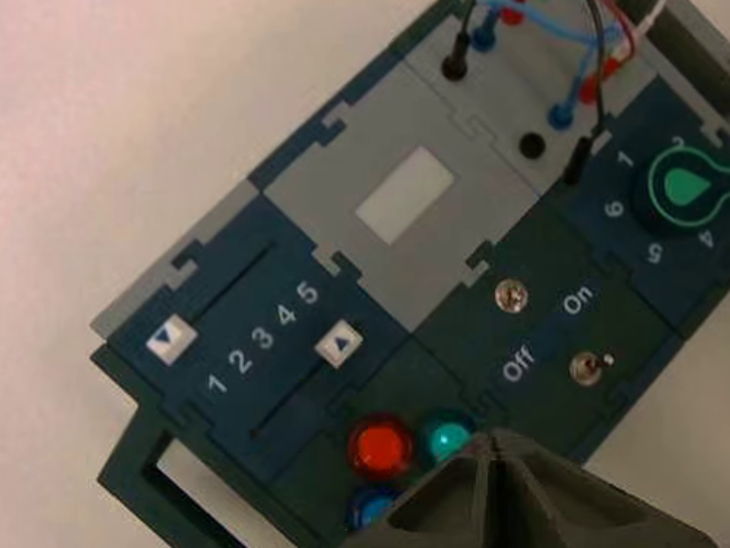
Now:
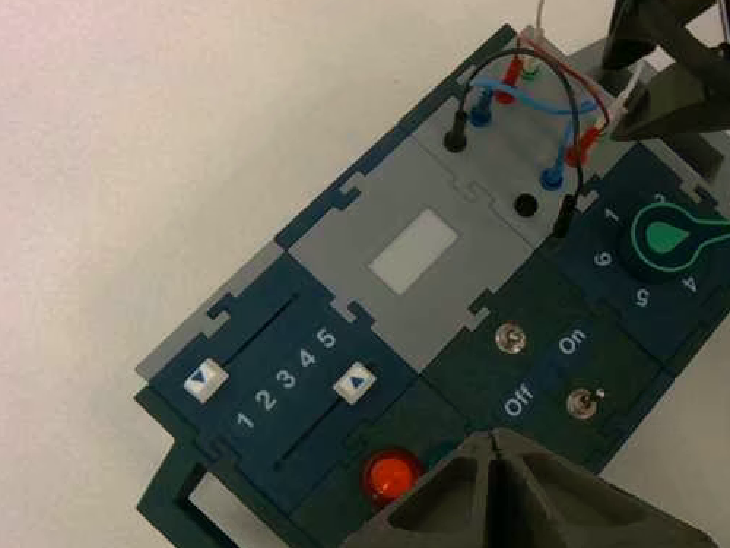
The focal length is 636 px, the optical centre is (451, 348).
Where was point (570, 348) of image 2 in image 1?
[575, 308]
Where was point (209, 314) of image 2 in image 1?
[174, 264]
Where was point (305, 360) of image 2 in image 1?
[284, 317]
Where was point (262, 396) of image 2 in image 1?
[235, 357]
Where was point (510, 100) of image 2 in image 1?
[517, 20]
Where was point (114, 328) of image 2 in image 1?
[67, 272]
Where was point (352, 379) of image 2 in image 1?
[336, 339]
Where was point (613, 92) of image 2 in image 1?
[632, 15]
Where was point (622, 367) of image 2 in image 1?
[631, 329]
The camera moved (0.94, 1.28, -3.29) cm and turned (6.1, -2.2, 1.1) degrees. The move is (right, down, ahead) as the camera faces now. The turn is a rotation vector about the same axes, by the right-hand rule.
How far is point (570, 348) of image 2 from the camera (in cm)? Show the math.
Same point in image 1: (575, 308)
Lens distortion: small
Corrected for the turn = (575, 308) rotated by (-6.1, 2.2, -1.1) degrees = (600, 373)
Parallax in x = 600 - 570 = 30 px
Pixels from centre = 600 - 451 = 149 px
Depth = (focal length * move right - pixels from centre * move ahead) / parallax = (636 * 0.94 - 149 * (-3.29)) / 30 = (597.84 - (-490.21)) / 30 = 1088.05 / 30 = 36.3 cm
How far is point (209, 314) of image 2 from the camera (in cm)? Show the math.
Same point in image 1: (174, 264)
Lens distortion: small
Corrected for the turn = (174, 264) rotated by (-6.1, 2.2, -1.1) degrees = (204, 338)
Parallax in y = 338 - 314 = 24 px
Pixels from centre = 338 - 348 = -10 px
Depth = (focal length * move down - pixels from centre * move ahead) / parallax = (636 * 1.28 - (-10) * (-3.29)) / 24 = (814.08 - 32.9) / 24 = 781.18 / 24 = 32.5 cm
